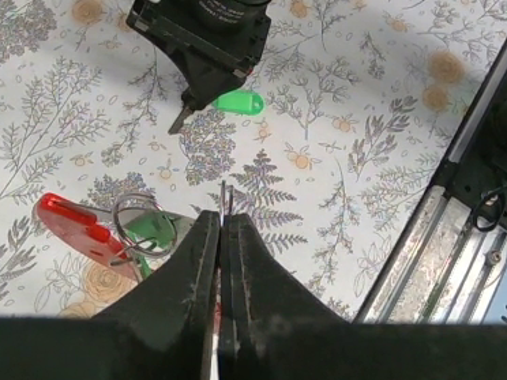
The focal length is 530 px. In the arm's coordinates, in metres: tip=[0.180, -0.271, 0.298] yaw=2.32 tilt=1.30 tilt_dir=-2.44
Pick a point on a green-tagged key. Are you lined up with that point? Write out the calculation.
Green-tagged key: at (244, 102)
Going straight down, the gripper lands at: (160, 330)
Gap right in the picture ≈ 0.066 m
Gap up in the picture ≈ 0.198 m
Picture right, in the arm's axes = (cos(yaw), sin(yaw)) = (cos(2.32), sin(2.32)) = (-0.681, 0.732)
Picture up, in the arm's axes = (-sin(yaw), cos(yaw)) = (-0.732, -0.681)
Move = gap right * picture right + gap up * picture up = 0.066 * (-0.681, 0.732) + 0.198 * (-0.732, -0.681) = (-0.190, -0.087) m
Goal = tip + move = (0.180, -0.271) + (-0.190, -0.087) = (-0.010, -0.358) m
Distance to move = sqrt((-0.190)^2 + (-0.087)^2) = 0.209 m
Lined up (within 0.02 m)? 0.209 >= 0.02, so no
